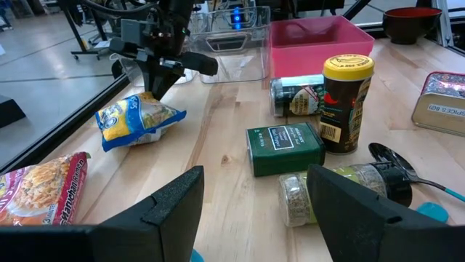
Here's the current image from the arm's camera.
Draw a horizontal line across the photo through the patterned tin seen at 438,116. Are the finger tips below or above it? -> below
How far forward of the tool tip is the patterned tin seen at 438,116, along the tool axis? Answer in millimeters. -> roughly 184 millimeters
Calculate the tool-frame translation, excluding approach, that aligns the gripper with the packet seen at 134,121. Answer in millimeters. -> left: 145 millimeters and down: 37 millimeters
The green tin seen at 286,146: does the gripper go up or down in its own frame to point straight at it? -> down
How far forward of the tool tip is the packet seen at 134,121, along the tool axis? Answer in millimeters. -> roughly 206 millimeters
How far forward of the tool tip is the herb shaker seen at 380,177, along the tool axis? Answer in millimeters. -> roughly 75 millimeters
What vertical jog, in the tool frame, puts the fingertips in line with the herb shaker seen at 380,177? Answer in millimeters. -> down: 46 millimeters
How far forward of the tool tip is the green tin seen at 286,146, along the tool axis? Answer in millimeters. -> roughly 143 millimeters
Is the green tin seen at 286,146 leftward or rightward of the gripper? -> right
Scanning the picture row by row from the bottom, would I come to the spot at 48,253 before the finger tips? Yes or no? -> yes
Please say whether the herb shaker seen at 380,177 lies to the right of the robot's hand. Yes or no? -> yes
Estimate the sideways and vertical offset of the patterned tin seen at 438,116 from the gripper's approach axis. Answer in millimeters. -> right: 243 millimeters and down: 23 millimeters
